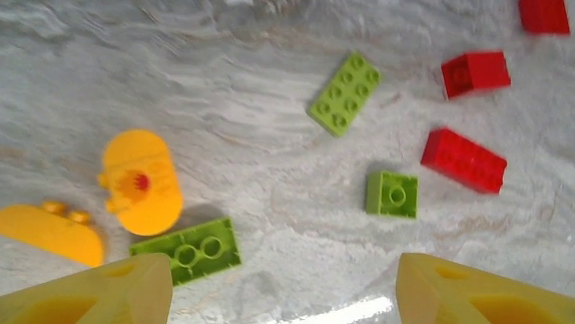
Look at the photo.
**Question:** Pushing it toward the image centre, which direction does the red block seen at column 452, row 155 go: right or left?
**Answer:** left

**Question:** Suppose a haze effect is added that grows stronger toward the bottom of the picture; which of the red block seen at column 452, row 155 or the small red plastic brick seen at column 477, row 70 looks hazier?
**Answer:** the red block

